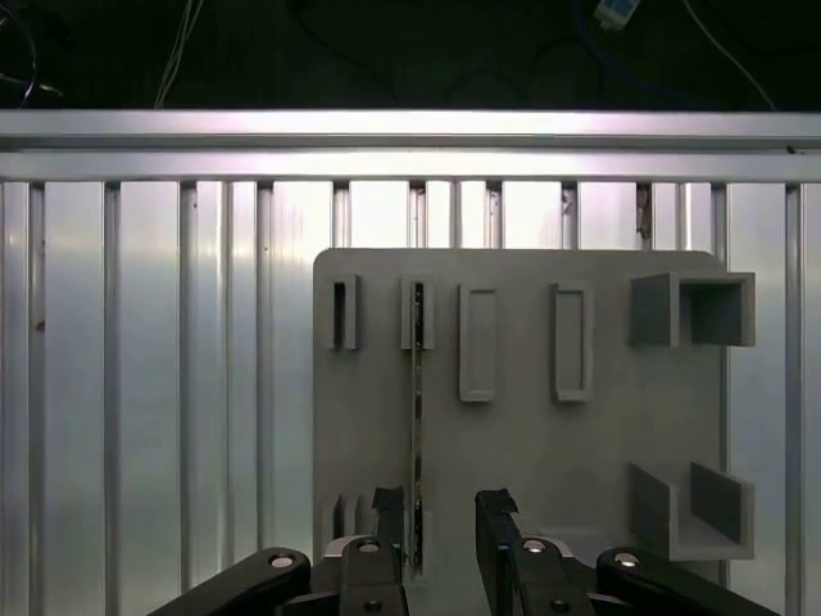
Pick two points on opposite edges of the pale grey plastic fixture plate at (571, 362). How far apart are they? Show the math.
True span: about 20.7 cm
Opposite edges: (314, 431), (720, 431)
Span in pixels = 720 - 314 = 406 px
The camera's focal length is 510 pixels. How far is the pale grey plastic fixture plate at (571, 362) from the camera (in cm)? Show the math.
Depth = focal length * true span / span in pixels = 510 * 20.7 / 406 = 26.0 cm
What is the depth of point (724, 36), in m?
1.092
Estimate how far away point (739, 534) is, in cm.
22.1
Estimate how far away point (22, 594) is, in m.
0.262
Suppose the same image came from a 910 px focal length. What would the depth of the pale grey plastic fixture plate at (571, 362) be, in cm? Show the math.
Depth = focal length * true span / span in pixels = 910 * 20.7 / 406 = 46.4 cm
